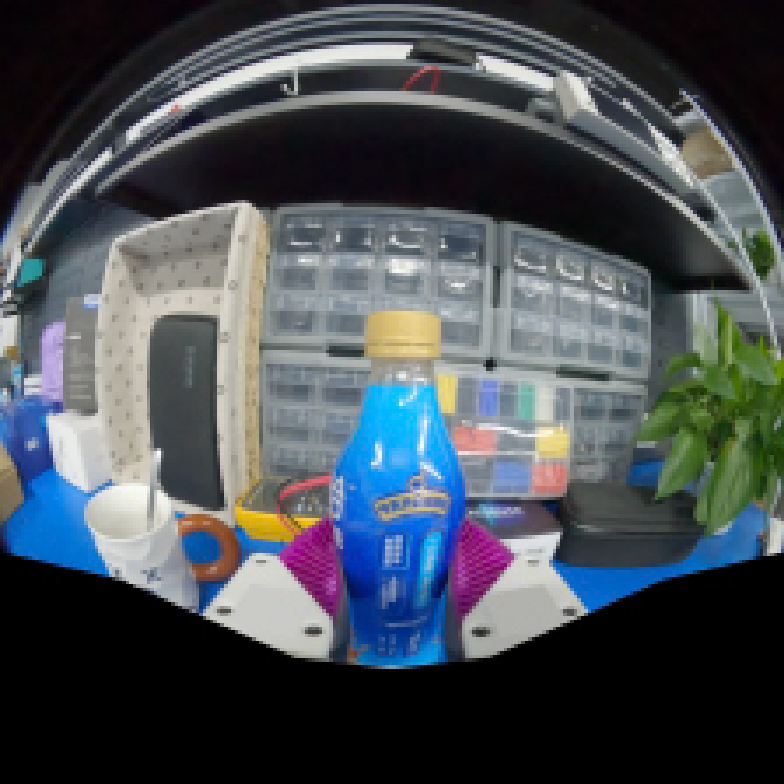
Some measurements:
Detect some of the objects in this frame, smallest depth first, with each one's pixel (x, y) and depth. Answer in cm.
1. black speaker: [183, 348]; 25.5 cm
2. yellow multimeter: [257, 509]; 27.7 cm
3. clear plastic organizer box: [509, 432]; 30.9 cm
4. beige fabric storage box: [211, 264]; 31.7 cm
5. clear plastic organizer box: [334, 264]; 33.7 cm
6. clear plastic organizer box: [565, 302]; 34.6 cm
7. gray plastic drawer organizer: [313, 404]; 36.1 cm
8. clear plastic organizer box: [607, 418]; 36.6 cm

